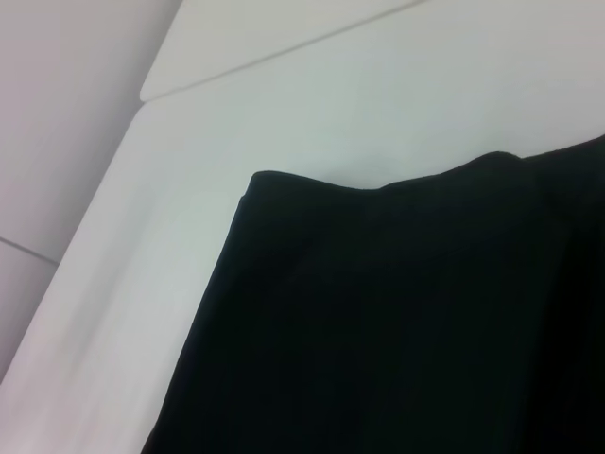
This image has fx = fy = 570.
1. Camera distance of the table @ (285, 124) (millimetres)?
441 mm
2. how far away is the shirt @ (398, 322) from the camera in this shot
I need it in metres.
0.27 m
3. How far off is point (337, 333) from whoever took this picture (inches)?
11 in
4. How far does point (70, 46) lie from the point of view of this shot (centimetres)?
71 cm
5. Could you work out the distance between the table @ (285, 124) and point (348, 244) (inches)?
6 in
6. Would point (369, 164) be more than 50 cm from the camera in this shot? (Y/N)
N
